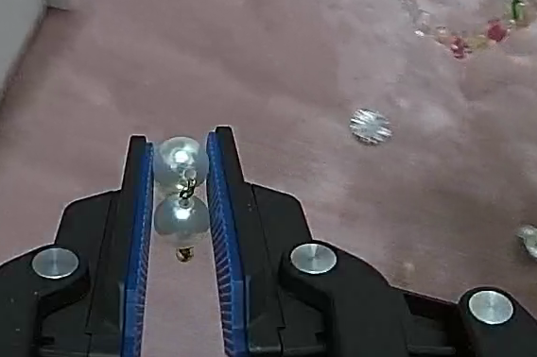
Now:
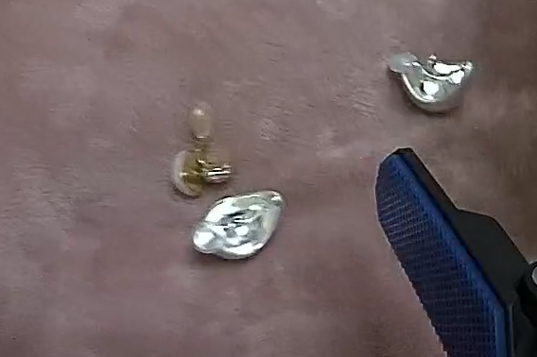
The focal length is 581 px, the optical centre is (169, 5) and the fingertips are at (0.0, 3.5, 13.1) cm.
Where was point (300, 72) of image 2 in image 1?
[463, 238]
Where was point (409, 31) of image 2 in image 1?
[531, 210]
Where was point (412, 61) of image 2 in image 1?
[532, 231]
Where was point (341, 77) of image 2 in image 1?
[489, 242]
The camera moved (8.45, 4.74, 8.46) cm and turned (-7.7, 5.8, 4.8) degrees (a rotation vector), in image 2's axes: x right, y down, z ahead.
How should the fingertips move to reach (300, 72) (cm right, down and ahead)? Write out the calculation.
In image 1: (463, 238)
Lens distortion: too large to triangulate
Depth ≈ 18.7 cm
Right of the camera = (x - centre x) × depth / focal length = (300 - 169) × 18.7 / 581 = 4.2 cm
Down from the camera = (y - centre y) × depth / focal length = (72 - 5) × 18.7 / 581 = 2.2 cm
Offset = (right, down, depth) - fingertips = (4.2, 2.2, 18.7) - (0.0, 3.5, 13.1) = (4.2, -1.3, 5.6) cm
Is that point where the fingertips would close? no
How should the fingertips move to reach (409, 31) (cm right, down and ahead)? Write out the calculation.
In image 1: (531, 210)
Lens distortion: too large to triangulate
Depth ≈ 19.1 cm
Right of the camera ≈ 8.4 cm
Down from the camera ≈ 0.9 cm
Offset = (right, down, depth) - fingertips = (8.4, 0.9, 19.1) - (0.0, 3.5, 13.1) = (8.4, -2.6, 6.0) cm
Is that point where the fingertips would close? no
